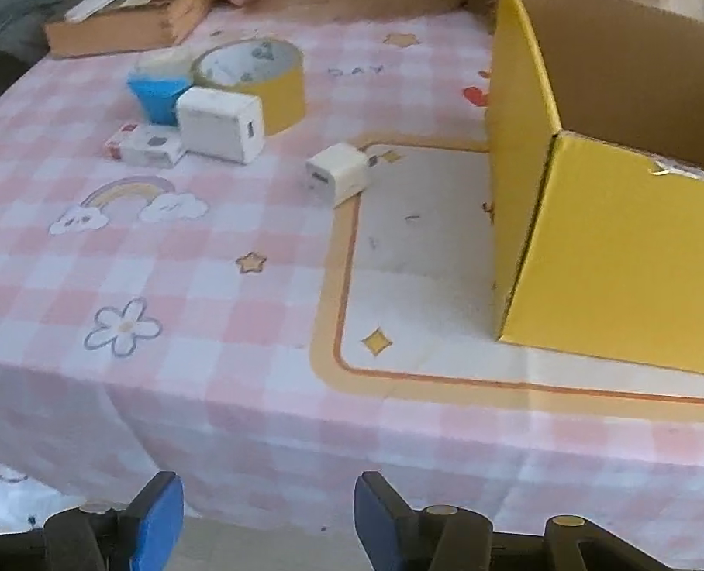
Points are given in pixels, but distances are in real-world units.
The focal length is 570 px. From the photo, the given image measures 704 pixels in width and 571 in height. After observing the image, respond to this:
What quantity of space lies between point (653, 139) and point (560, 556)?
40.3cm

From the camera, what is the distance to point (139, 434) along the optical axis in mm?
284

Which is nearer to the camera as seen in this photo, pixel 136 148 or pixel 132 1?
pixel 136 148

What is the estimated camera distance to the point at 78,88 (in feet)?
1.546

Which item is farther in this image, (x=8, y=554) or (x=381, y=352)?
(x=381, y=352)

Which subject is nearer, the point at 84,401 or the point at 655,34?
the point at 84,401

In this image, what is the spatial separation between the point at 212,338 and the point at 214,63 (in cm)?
24.6

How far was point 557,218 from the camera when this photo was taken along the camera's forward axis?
0.702ft

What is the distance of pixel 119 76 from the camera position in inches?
19.01

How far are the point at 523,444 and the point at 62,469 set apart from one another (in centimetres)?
30.9

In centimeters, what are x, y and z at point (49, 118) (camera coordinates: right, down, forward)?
(-25.2, -15.0, 43.5)

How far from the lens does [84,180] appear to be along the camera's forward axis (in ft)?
1.207

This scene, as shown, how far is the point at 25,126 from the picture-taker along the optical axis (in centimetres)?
42.9

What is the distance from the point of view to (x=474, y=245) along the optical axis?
1.058 ft

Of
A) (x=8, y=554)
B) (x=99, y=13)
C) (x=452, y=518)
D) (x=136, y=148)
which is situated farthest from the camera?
(x=99, y=13)

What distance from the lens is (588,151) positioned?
0.190 metres

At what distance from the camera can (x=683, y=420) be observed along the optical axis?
0.807 ft

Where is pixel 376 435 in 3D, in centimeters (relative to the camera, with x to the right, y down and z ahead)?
(1.1, 6.5, 24.7)

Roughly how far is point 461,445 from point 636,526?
0.133m

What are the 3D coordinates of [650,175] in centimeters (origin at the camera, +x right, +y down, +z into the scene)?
(11.0, -4.2, 19.0)

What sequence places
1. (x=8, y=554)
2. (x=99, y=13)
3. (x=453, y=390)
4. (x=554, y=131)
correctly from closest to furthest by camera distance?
(x=8, y=554), (x=554, y=131), (x=453, y=390), (x=99, y=13)

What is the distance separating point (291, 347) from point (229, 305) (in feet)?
0.138

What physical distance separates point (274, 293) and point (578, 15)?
0.274 m
